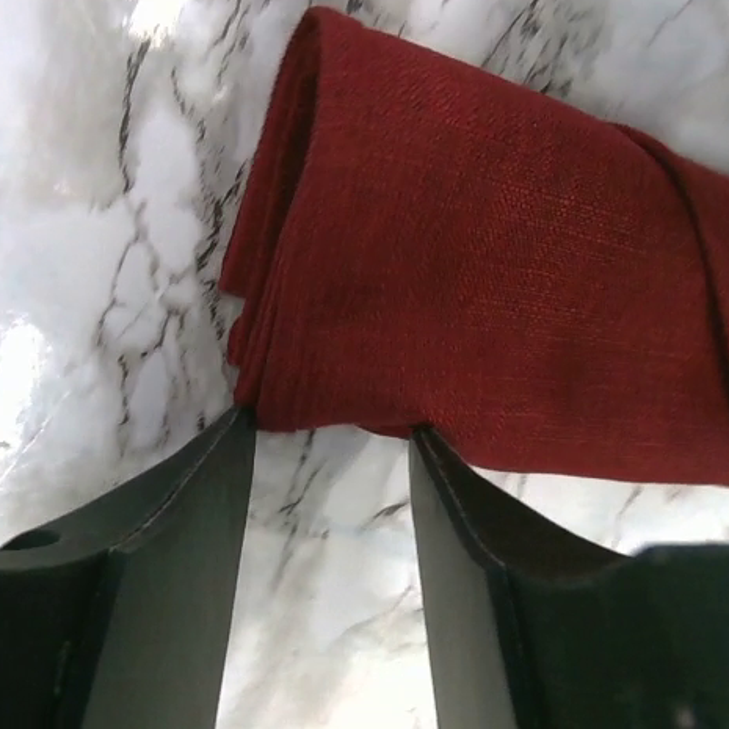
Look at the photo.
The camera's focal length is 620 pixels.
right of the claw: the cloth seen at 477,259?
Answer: yes
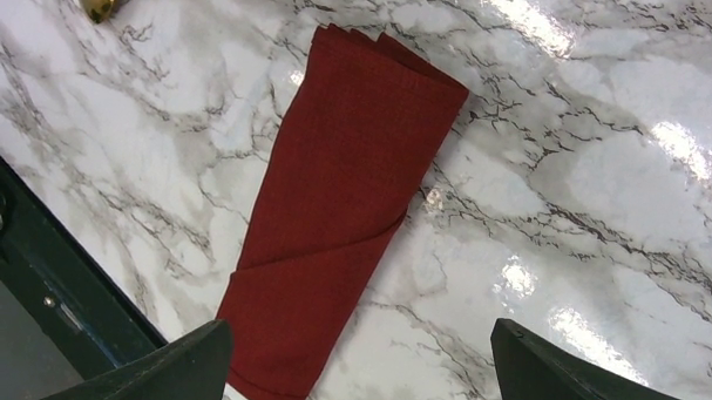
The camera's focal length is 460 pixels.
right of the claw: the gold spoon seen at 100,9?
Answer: no
